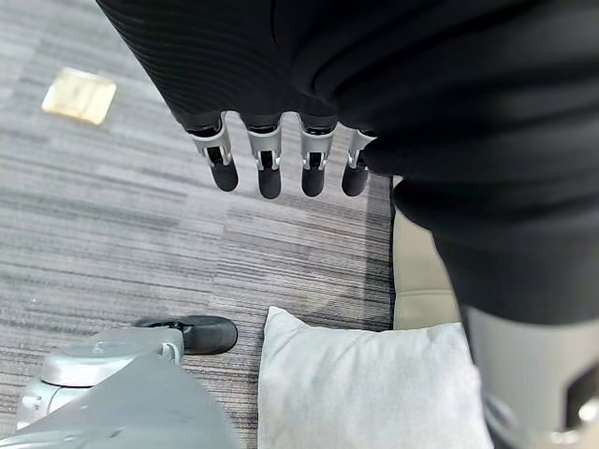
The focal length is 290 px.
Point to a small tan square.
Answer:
(79,96)

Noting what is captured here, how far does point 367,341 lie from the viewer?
0.389 metres

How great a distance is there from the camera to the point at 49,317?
18.82 inches

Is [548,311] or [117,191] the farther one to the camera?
[117,191]

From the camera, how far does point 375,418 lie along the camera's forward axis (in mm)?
323

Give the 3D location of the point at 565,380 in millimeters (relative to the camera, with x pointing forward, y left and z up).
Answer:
(70, -63, -34)

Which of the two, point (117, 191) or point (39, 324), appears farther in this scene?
point (117, 191)

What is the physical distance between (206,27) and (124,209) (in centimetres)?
58.8

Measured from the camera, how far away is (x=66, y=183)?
54.5cm

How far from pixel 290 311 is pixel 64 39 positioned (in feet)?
2.456

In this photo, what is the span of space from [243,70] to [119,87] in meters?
0.722

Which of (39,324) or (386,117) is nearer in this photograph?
(386,117)

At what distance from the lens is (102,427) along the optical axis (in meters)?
0.146

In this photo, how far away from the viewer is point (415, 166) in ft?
0.202

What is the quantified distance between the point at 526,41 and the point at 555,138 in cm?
1.5

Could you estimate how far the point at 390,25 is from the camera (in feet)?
0.159

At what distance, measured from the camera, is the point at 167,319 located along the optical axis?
51.9 cm

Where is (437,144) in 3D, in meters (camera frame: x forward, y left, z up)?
(0.056, -0.025, 0.018)
